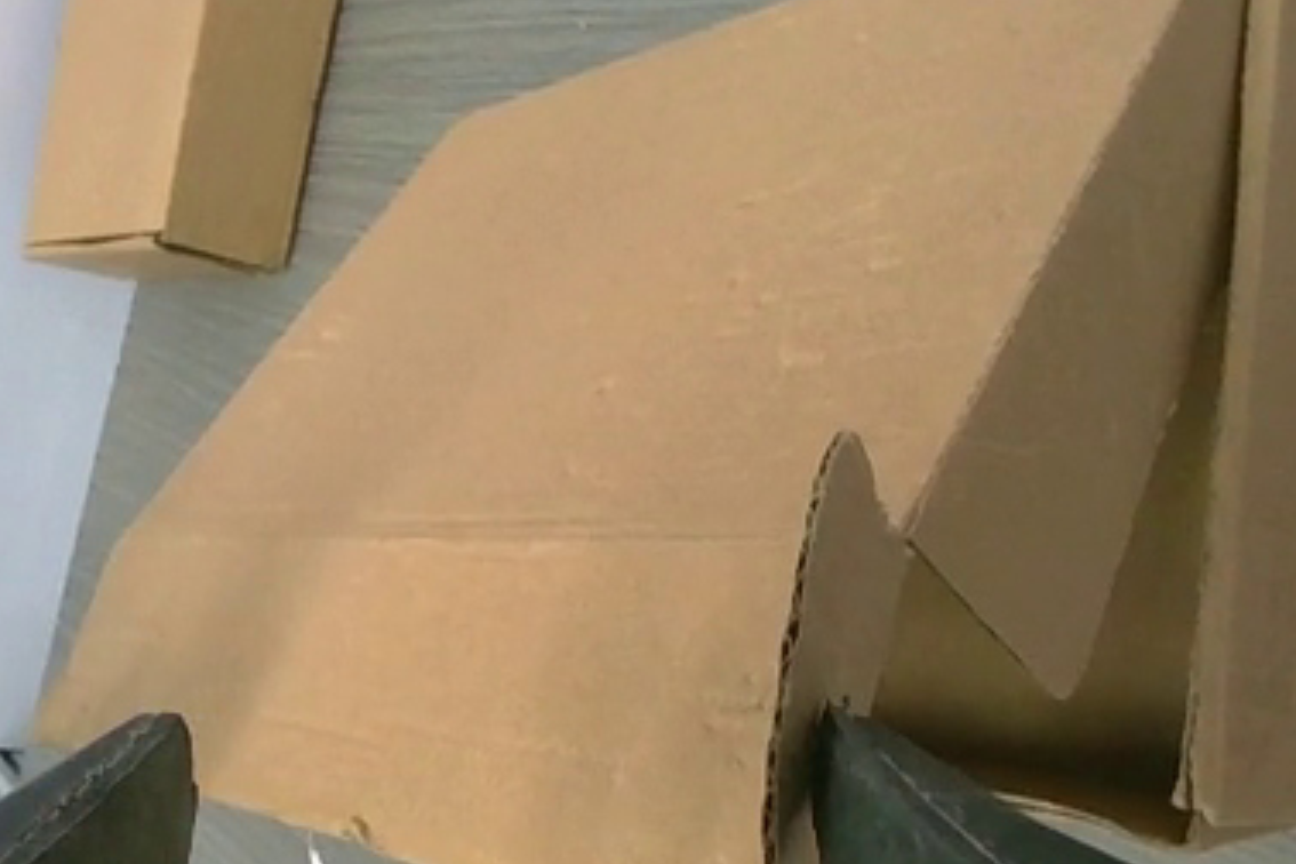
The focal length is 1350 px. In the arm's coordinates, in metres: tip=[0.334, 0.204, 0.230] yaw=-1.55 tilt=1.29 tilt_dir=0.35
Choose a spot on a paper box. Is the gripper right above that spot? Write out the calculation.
Paper box: at (882, 348)
Going straight down, the gripper lands at: (674, 757)
Error right in the picture: about 0.007 m
Error up in the picture: about 0.067 m
Picture right, in the arm's axes = (cos(yaw), sin(yaw)) = (cos(-1.55), sin(-1.55)) = (0.021, -1.000)
Picture up, in the arm's axes = (-sin(yaw), cos(yaw)) = (1.000, 0.021)
Move = error right * picture right + error up * picture up = 0.007 * (0.021, -1.000) + 0.067 * (1.000, 0.021) = (0.067, -0.006) m
Target = tip + move = (0.334, 0.204) + (0.067, -0.006) = (0.401, 0.198) m
Length of the move = sqrt(0.067^2 + (-0.006)^2) = 0.067 m
Lined up (within 0.02 m)? 0.067 >= 0.02, so no
